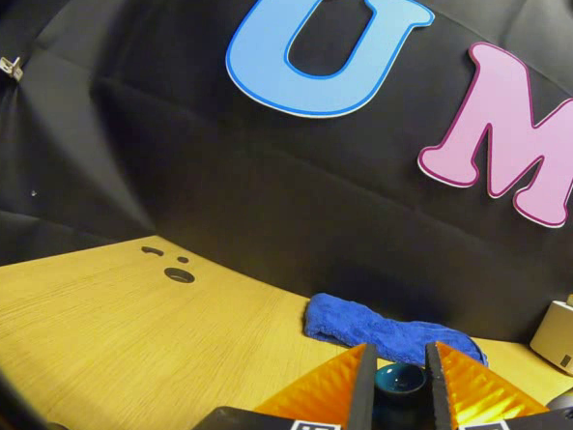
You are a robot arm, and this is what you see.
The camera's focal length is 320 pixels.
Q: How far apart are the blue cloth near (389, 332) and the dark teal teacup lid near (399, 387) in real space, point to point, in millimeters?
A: about 436mm
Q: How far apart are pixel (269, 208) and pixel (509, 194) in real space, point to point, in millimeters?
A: about 454mm
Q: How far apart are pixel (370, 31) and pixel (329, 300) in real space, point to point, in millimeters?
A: about 572mm
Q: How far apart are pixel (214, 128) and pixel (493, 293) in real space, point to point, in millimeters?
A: about 671mm
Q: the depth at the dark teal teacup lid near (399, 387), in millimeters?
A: about 104mm
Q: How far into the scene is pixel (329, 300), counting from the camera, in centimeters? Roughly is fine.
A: about 57cm
